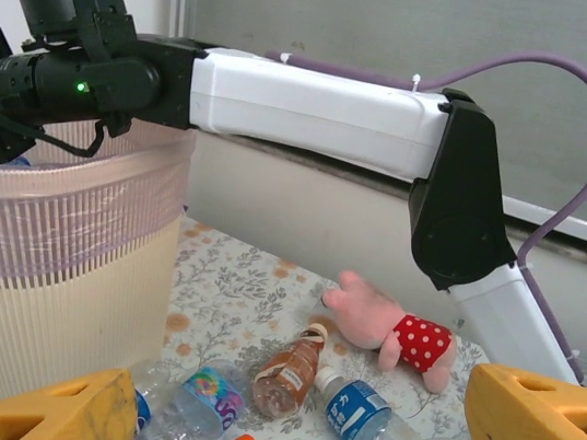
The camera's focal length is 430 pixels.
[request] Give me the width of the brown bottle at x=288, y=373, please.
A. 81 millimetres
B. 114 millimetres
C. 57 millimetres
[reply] C. 57 millimetres
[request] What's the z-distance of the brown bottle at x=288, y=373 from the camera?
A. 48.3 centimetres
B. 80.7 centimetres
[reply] A. 48.3 centimetres
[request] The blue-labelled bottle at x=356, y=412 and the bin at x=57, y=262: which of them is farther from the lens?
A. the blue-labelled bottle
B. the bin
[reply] A. the blue-labelled bottle
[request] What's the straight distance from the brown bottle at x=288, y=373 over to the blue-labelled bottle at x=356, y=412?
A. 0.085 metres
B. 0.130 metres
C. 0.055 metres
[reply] A. 0.085 metres
